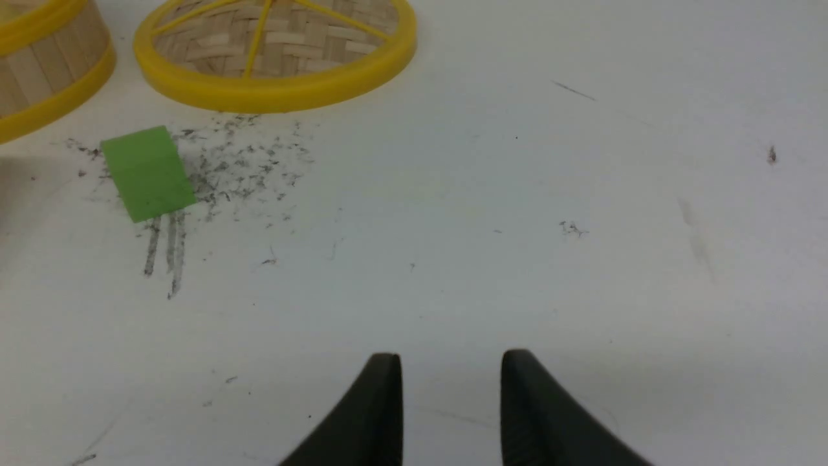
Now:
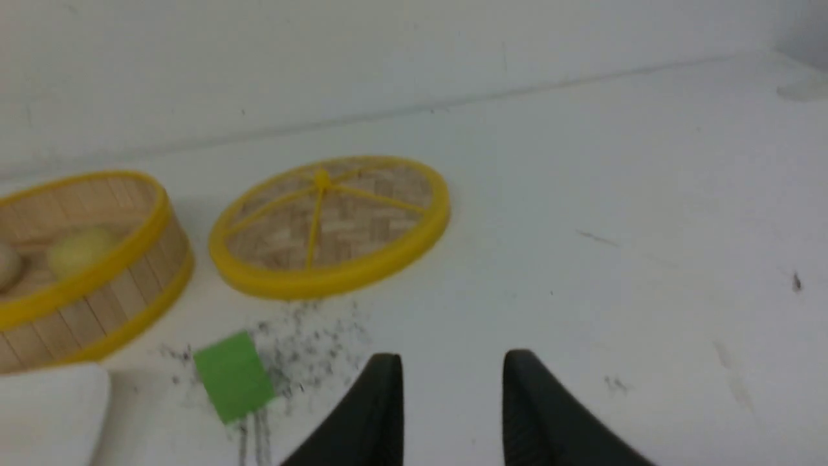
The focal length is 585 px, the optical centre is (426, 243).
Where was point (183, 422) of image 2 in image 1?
[85, 217]
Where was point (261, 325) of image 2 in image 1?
[187, 131]
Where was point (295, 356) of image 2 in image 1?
[223, 166]
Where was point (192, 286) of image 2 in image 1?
[110, 85]
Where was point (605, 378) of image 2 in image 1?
[561, 221]
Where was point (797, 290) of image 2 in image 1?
[771, 162]
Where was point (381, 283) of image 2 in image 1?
[330, 107]
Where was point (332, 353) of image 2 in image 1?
[267, 168]
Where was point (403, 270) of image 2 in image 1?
[356, 97]
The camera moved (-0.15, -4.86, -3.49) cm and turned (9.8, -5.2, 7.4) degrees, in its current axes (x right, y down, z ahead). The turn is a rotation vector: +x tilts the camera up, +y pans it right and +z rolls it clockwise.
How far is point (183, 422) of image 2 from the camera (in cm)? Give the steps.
In image 1: (85, 217)
Lens distortion: small
Without the rotation = (85, 217) rotated by (-9.8, 5.2, -7.4) degrees = (155, 356)
Shift in y = 356 - 422 = -66 px
Pixels from centre = 356 - 243 = 113 px
Depth = (focal length * move down - pixels from centre * move ahead) / shift = (585 * (-4.86) - 113 * (-3.49)) / (-66) = (-2843.1 - (-394.37)) / (-66) = -2448.73 / (-66) = 37.1 cm
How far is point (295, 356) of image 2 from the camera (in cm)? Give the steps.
In image 1: (223, 166)
Lens distortion: small
Without the rotation = (223, 166) rotated by (-9.8, 5.2, -7.4) degrees = (280, 290)
Shift in y = 290 - 356 = -66 px
Pixels from centre = 290 - 243 = 47 px
Depth = (focal length * move down - pixels from centre * move ahead) / shift = (585 * (-4.86) - 47 * (-3.49)) / (-66) = (-2843.1 - (-164.03)) / (-66) = -2679.07 / (-66) = 40.6 cm
